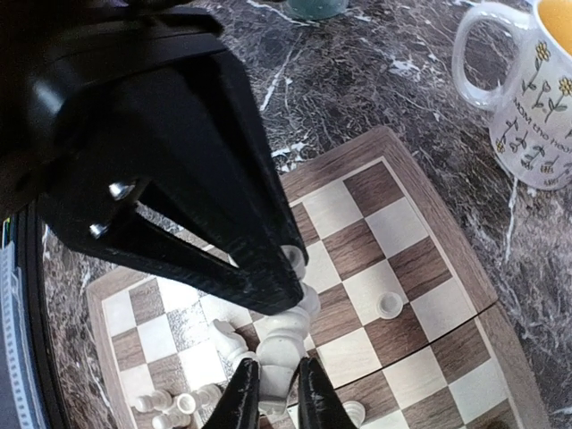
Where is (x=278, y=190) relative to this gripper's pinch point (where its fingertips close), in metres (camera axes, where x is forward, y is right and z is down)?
(0.001, 0.000, -0.059)

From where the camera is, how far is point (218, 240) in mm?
78

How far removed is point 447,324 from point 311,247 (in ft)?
0.32

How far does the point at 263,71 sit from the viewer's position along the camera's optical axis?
294 millimetres

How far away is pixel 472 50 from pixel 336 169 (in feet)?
0.68

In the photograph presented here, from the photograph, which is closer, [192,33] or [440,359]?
[192,33]

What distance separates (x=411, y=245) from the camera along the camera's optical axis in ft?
0.57

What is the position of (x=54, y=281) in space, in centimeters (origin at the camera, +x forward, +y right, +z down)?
(28.4, -25.7, 7.7)

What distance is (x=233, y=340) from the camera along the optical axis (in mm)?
171

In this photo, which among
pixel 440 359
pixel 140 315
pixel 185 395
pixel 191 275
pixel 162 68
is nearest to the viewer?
pixel 162 68

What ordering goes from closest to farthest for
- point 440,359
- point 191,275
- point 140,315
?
point 191,275, point 440,359, point 140,315

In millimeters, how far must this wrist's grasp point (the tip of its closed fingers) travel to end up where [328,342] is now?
83

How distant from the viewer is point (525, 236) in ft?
0.56

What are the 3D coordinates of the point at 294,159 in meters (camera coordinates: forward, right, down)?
(0.246, 0.014, -0.045)

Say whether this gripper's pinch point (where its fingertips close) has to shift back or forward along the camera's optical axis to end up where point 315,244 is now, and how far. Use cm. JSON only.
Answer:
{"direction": "forward", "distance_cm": 9.8}

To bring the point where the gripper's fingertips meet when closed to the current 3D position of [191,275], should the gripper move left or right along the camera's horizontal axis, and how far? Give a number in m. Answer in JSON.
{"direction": "left", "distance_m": 0.027}

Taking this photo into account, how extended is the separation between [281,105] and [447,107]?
0.15 m

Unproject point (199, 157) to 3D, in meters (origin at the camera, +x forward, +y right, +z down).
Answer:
(0.065, -0.017, -0.013)

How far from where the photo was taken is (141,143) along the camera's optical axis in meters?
0.06

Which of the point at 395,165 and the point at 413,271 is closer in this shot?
the point at 413,271

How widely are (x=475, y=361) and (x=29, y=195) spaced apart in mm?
215

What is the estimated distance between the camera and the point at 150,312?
0.21 meters

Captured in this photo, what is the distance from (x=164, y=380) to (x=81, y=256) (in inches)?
7.02

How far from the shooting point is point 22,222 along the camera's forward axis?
343 millimetres

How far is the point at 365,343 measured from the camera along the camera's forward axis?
162 mm

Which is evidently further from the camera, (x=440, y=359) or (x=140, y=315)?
(x=140, y=315)

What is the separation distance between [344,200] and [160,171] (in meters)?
0.15
